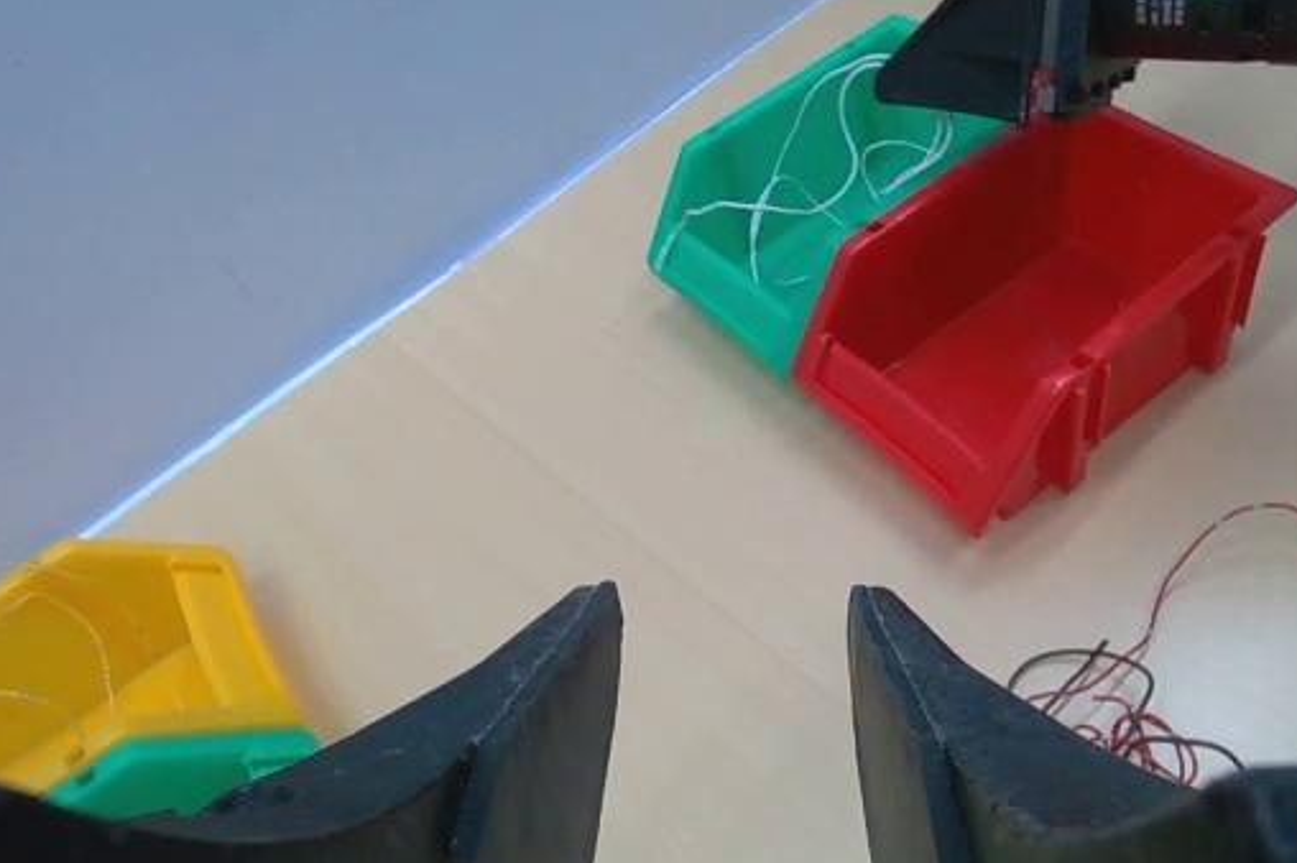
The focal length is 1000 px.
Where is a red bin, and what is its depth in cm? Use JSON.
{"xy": [1004, 315], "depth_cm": 47.9}
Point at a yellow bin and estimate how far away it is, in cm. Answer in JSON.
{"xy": [103, 647], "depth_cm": 43.6}
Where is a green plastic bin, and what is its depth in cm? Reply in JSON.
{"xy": [726, 162], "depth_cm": 49.9}
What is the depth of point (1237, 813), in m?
0.03
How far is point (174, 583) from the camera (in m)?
0.44
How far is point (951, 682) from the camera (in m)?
0.10
